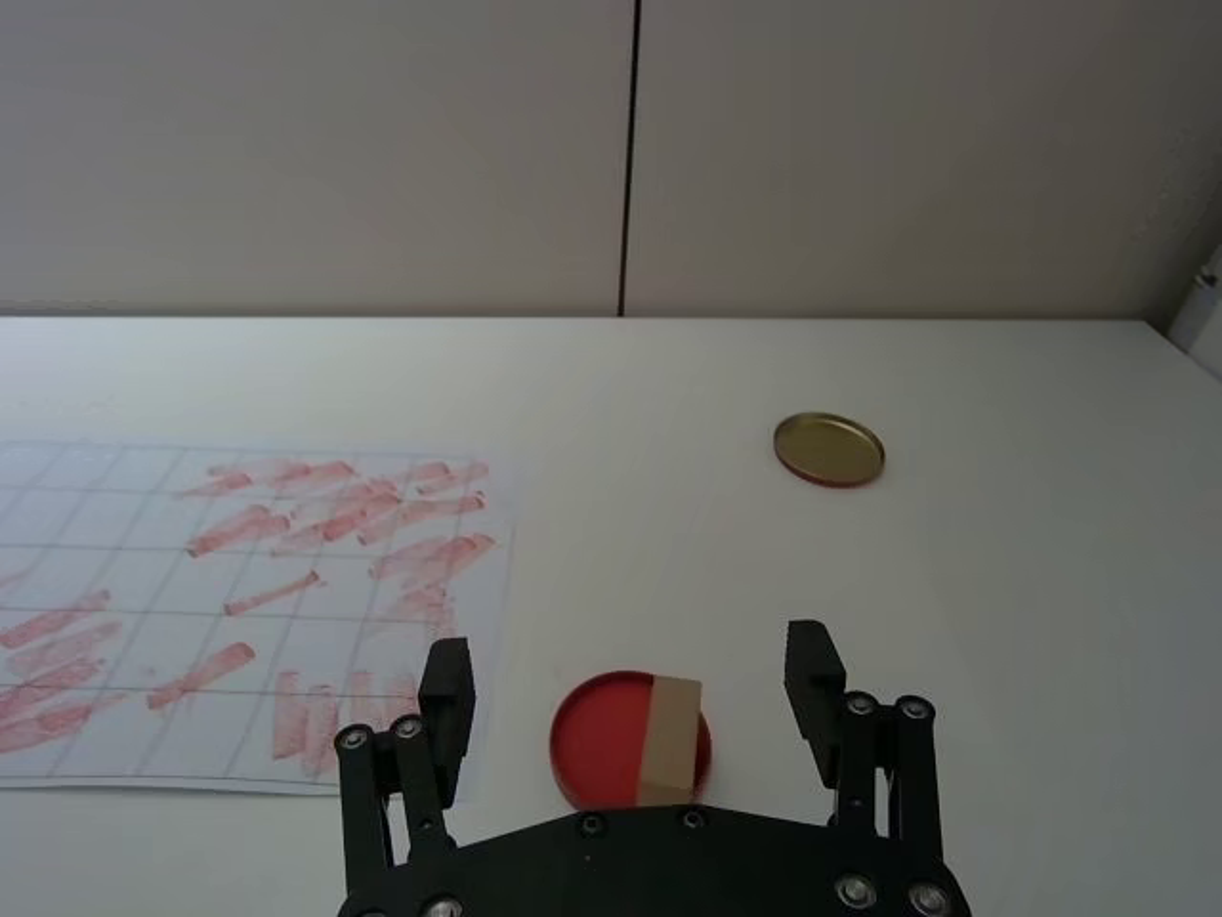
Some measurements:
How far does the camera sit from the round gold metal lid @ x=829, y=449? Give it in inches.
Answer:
17.7 inches.
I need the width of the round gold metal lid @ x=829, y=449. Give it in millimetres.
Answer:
68 millimetres.
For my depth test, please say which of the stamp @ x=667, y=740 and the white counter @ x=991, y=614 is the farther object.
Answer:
The white counter.
